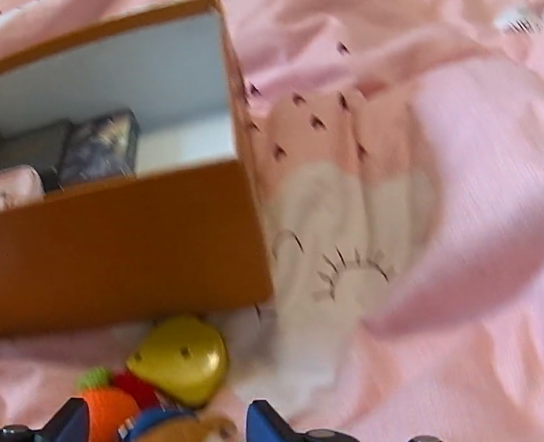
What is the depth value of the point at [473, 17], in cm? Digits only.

51.6

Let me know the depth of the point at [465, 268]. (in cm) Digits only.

22.7

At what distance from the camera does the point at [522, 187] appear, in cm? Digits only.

20.6

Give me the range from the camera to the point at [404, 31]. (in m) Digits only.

0.475

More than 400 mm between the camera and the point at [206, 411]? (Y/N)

N

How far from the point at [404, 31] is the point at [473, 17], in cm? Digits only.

12.5

